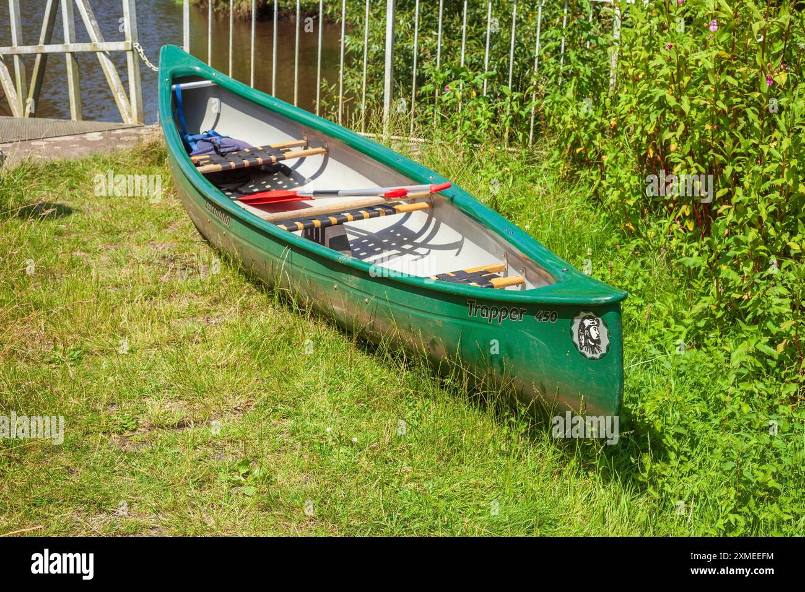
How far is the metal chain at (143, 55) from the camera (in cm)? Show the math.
Opposite edges: (133, 42), (155, 72)
Actual size: about 36.7 cm
Size in pixels = sqrt((155 - 133)^2 + (72 - 42)^2) = 37 px
Focal length: about 810 px
Depth = focal length * actual size / size in pixels = 810 * 36.7 / 37 = 803.4 cm
